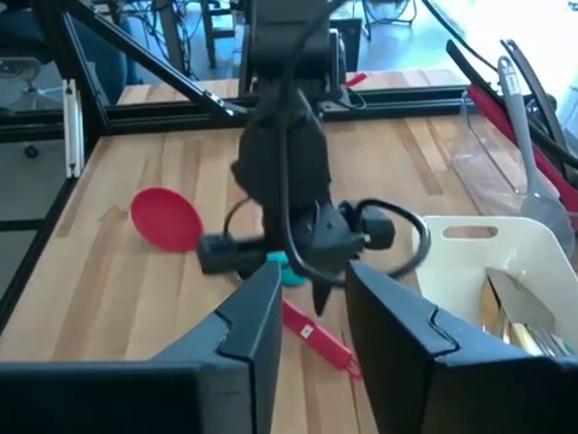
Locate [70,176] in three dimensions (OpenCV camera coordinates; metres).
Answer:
(-0.335, -0.062, 0.593)

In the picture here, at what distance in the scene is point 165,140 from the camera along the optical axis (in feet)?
2.16

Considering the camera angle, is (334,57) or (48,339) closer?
(334,57)

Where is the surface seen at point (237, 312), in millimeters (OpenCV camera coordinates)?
(-10, 18, 74)

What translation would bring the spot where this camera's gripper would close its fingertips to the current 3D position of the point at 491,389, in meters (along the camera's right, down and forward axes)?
(0.016, 0.003, -0.062)

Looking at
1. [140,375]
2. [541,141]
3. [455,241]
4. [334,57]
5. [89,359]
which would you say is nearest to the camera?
[140,375]

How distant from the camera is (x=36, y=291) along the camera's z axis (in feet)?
1.46

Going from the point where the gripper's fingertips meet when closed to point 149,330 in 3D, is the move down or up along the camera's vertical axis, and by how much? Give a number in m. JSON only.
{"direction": "down", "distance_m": 0.101}

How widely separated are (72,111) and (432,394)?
0.67 m

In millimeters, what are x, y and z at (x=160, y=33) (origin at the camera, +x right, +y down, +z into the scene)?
(-551, -789, 1661)

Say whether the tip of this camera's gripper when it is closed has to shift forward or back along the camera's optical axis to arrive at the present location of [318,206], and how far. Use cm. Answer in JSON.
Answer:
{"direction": "forward", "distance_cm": 19.4}

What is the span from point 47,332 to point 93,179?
260mm

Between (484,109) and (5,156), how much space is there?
2.36 metres

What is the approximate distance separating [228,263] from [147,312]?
154mm

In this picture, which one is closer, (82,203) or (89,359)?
(89,359)

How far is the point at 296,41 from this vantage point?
27.4cm

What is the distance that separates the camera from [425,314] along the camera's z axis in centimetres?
7.4

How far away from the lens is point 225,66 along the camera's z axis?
2534 mm

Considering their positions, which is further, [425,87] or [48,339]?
[425,87]

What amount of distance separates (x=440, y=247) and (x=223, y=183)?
12.22 inches

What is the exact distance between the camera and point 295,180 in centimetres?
26.2

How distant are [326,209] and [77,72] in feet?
1.64

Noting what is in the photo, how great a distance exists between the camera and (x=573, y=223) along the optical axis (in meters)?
0.40

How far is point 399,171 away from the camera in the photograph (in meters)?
0.58

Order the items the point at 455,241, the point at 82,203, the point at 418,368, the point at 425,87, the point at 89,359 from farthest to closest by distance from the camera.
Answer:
the point at 425,87 > the point at 82,203 > the point at 455,241 > the point at 89,359 > the point at 418,368

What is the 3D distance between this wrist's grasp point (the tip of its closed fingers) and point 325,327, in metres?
0.32

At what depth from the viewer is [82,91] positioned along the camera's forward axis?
609 millimetres
